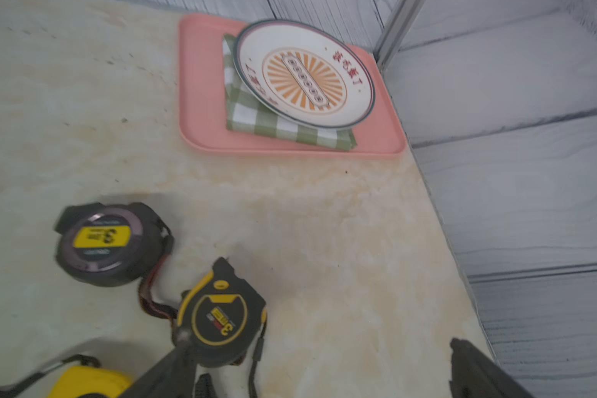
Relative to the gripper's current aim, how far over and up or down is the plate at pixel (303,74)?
The offset is 35 mm left and 70 mm up.
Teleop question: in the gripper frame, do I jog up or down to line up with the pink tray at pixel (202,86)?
In the tool frame, the vertical direction toward the pink tray at pixel (202,86) is up.
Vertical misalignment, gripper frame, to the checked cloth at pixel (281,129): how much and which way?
You need 19 mm up.
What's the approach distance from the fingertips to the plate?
Roughly 333 mm.
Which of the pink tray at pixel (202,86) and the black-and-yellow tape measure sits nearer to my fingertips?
That would be the black-and-yellow tape measure.
